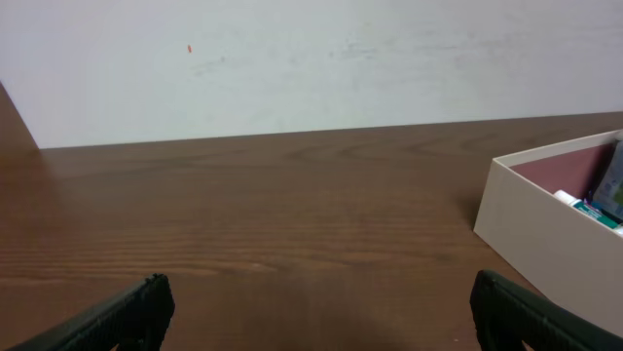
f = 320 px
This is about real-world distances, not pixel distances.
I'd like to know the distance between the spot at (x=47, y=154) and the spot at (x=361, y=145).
61.0 centimeters
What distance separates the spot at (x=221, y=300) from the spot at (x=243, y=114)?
38.9 centimeters
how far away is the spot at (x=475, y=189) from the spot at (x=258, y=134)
39.6 centimeters
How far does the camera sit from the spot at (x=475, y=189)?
42.0 centimeters
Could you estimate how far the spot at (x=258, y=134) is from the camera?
62.3 centimeters
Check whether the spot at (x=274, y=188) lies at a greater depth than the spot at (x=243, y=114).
No
